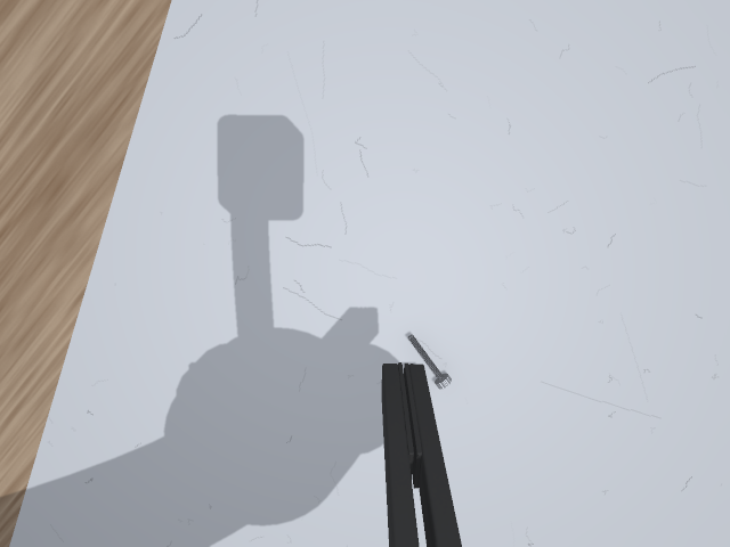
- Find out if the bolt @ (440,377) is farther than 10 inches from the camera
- nope
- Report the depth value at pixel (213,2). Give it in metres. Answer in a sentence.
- Pixel (213,2) has a depth from the camera of 0.161 metres.
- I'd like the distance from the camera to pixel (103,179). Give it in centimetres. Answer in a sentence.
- The estimated depth of pixel (103,179) from the camera is 16.6 centimetres.
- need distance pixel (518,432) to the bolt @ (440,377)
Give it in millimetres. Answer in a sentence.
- Between pixel (518,432) and the bolt @ (440,377), the distance is 47 millimetres.
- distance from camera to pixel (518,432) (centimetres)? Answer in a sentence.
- Pixel (518,432) is at a depth of 18.2 centimetres.
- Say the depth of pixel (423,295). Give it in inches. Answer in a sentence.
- The camera is separated from pixel (423,295) by 6.9 inches.
